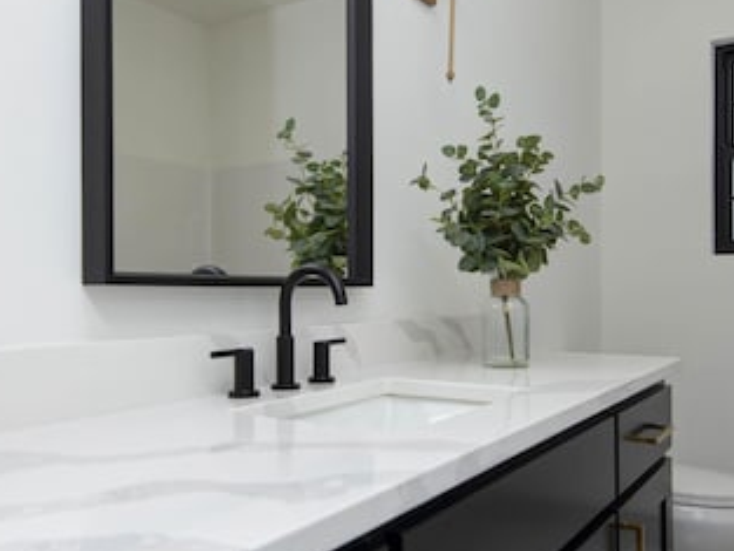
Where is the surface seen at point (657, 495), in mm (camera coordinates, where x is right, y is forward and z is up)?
(622, 1514, -470)

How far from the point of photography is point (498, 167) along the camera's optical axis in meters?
1.65

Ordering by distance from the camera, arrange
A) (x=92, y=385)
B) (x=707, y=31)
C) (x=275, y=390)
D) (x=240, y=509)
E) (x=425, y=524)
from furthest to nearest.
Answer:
(x=707, y=31) > (x=275, y=390) > (x=92, y=385) > (x=425, y=524) > (x=240, y=509)

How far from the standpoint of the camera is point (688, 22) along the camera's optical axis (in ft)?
9.04

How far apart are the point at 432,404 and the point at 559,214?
24.0 inches

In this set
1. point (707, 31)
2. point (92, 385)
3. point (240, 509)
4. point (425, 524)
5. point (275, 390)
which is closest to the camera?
point (240, 509)

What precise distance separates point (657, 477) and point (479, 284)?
2.34 ft

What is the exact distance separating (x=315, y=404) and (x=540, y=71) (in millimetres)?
1669

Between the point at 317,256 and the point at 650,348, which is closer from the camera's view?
the point at 317,256

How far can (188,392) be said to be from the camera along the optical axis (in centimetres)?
114

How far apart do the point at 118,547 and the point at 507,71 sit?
1.98m

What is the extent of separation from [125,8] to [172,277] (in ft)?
1.28

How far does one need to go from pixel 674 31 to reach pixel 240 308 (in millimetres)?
2305

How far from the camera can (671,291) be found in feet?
9.11

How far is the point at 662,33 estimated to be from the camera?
9.23ft

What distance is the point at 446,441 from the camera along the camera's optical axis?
2.59 ft

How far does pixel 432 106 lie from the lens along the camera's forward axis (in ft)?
5.98

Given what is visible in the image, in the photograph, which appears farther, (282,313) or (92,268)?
(282,313)

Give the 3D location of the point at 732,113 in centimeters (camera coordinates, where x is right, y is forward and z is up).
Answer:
(142, 274, 63)

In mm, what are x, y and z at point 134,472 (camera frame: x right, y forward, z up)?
(-212, 688, -182)

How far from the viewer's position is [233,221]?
1259 millimetres

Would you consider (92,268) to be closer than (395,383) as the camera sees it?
Yes

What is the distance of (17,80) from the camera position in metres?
0.95
